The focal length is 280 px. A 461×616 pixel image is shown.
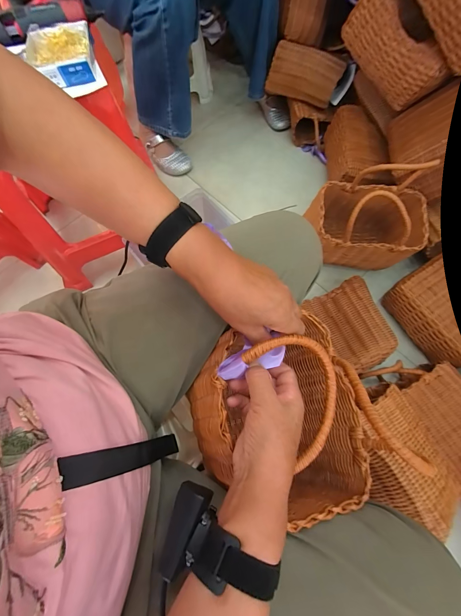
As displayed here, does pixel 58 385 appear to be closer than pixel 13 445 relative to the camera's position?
No

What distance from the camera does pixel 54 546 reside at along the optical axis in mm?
190

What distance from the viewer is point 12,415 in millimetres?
185

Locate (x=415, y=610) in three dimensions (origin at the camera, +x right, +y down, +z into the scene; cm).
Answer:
(16.8, 27.5, 25.4)

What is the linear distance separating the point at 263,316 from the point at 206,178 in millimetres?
855

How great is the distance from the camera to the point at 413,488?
44.1 cm

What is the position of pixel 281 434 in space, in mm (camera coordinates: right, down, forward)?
(48, 118, 260)

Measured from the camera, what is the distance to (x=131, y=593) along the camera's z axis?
273 millimetres

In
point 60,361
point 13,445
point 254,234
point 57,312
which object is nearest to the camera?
point 13,445

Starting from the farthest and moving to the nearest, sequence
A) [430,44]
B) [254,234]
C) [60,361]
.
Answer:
[430,44], [254,234], [60,361]

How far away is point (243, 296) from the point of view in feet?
0.897

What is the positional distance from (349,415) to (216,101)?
123.7 centimetres

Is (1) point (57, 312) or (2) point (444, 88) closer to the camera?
(1) point (57, 312)

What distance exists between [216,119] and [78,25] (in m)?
0.684

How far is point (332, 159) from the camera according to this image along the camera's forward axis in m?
0.884

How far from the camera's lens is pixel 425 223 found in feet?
2.186

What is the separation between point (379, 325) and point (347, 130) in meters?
0.604

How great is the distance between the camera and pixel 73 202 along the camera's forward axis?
25.6 cm

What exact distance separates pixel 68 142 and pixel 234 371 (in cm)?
26.0

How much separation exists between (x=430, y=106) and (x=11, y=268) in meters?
1.237

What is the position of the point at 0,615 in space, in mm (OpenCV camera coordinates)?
(-112, 150, 136)

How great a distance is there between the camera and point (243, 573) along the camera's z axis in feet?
0.683

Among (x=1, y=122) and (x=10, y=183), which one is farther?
(x=10, y=183)
